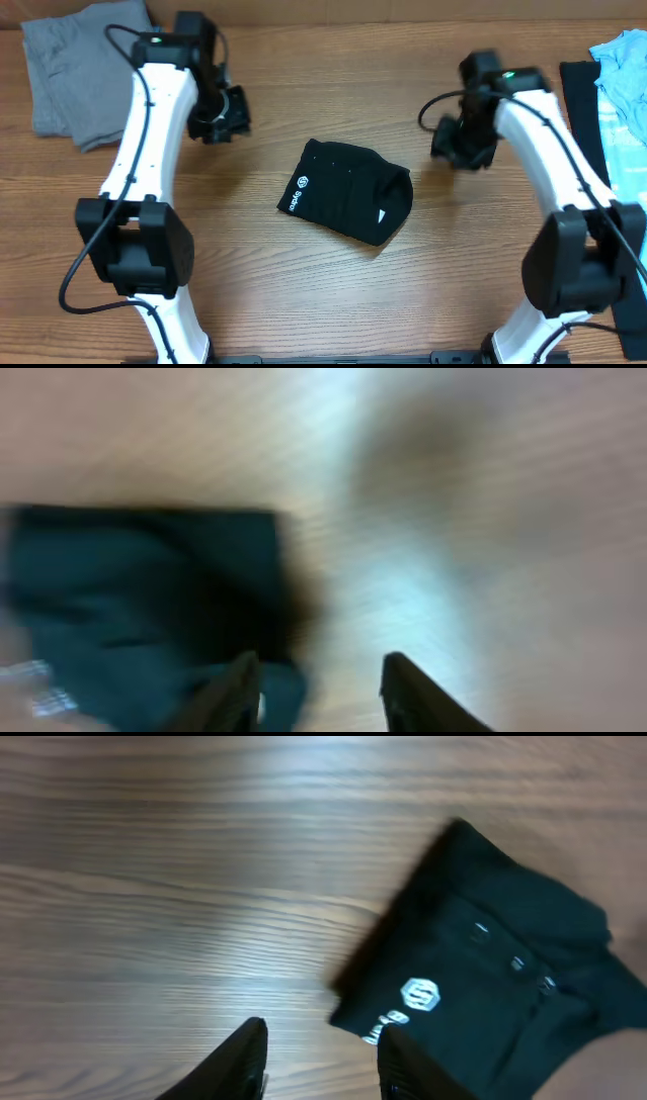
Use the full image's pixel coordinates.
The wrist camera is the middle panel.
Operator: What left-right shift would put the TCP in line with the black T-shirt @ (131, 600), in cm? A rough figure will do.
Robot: 12 centimetres to the left
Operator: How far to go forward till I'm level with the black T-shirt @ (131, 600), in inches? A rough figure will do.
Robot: ~4 inches
